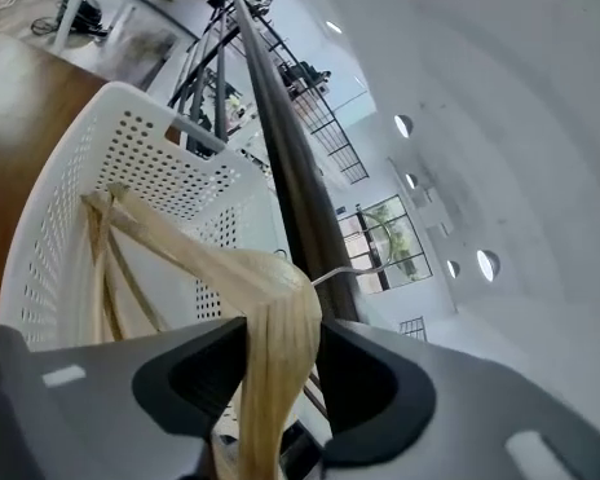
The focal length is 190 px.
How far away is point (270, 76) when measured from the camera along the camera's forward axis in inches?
16.09

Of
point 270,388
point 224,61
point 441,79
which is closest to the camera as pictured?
point 270,388

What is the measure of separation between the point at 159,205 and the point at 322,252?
0.304m

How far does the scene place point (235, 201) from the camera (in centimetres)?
33.2

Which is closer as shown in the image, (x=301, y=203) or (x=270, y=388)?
(x=270, y=388)

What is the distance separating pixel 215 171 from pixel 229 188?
0.045 metres

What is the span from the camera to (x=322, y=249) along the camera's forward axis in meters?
0.267

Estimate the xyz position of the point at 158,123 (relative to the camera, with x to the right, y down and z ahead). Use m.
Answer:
(-0.180, -0.147, 0.188)

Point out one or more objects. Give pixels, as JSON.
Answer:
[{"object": "wire hook", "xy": [338, 271]}, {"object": "wooden hangers", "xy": [267, 325]}, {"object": "basket", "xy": [118, 174]}]

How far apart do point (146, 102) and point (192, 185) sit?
0.486ft

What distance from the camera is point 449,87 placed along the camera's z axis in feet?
8.751

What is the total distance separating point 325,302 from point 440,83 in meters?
4.983

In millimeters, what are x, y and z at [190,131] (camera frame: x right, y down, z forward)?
(-146, -145, 217)

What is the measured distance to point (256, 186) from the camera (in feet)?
1.053

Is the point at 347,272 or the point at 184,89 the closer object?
the point at 347,272

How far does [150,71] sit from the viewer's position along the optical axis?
45.12 inches

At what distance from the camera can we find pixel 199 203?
1.097 feet

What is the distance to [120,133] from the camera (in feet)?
0.581
